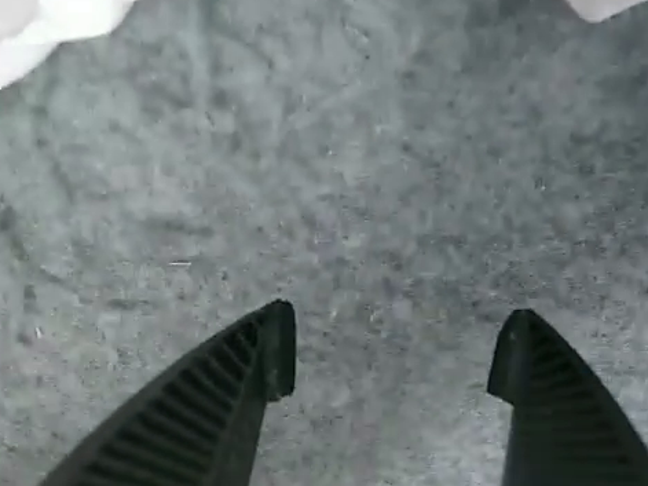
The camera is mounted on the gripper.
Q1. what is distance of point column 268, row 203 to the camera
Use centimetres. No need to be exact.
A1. 18 cm

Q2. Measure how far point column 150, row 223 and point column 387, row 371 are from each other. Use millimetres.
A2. 92 mm

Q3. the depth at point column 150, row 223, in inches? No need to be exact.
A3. 7 in

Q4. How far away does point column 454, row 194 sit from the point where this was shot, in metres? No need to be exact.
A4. 0.17 m

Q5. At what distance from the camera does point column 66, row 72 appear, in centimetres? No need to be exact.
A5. 16 cm

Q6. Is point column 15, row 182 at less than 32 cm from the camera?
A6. Yes

